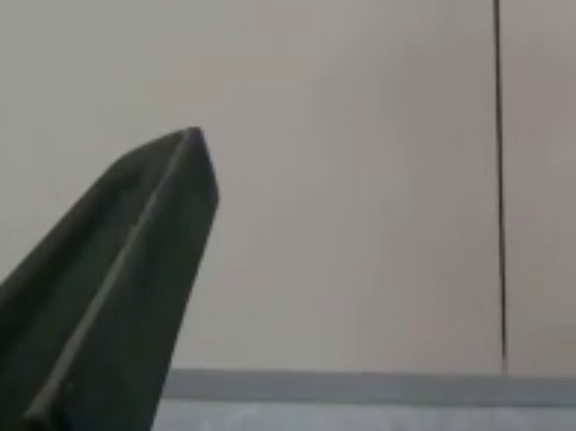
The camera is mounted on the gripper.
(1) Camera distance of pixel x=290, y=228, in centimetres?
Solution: Approximately 68.7 cm.
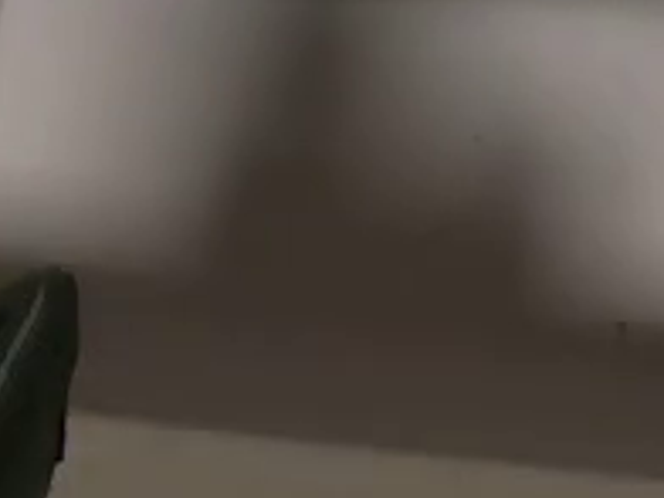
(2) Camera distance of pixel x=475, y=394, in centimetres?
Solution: Approximately 35.5 cm.
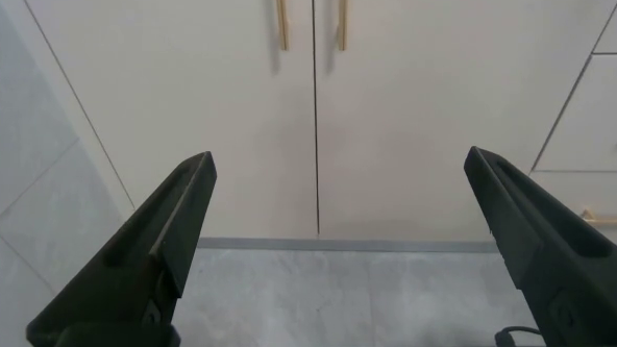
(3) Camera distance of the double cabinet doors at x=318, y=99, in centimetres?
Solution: Approximately 54.3 cm.
